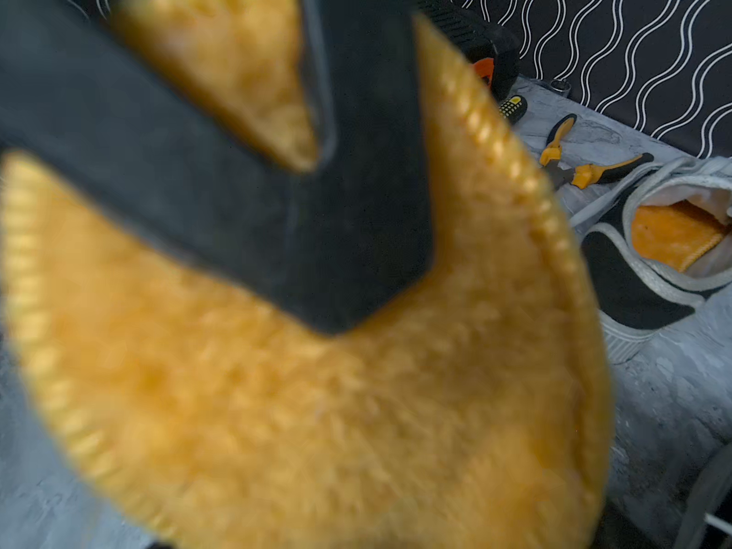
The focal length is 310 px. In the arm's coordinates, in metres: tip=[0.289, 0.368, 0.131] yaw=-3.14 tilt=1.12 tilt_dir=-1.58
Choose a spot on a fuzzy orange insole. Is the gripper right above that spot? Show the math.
Fuzzy orange insole: pixel (675, 233)
Where the gripper would land: (401, 484)
Offset right in the picture ~ 0.207 m
Offset up in the picture ~ 0.149 m
Picture right, in the arm's axes = (cos(yaw), sin(yaw)) = (cos(-3.14), sin(-3.14)) = (-1.000, -0.002)
Picture up, in the arm's axes = (-sin(yaw), cos(yaw)) = (0.002, -1.000)
Move = offset right * picture right + offset up * picture up = 0.207 * (-1.000, -0.002) + 0.149 * (0.002, -1.000) = (-0.207, -0.149) m
New position = tip + move = (0.289, 0.368) + (-0.207, -0.149) = (0.082, 0.219) m
Distance to move = sqrt((-0.207)**2 + (-0.149)**2) = 0.255 m
Lined up (within 0.02 m)? 0.255 >= 0.02, so no
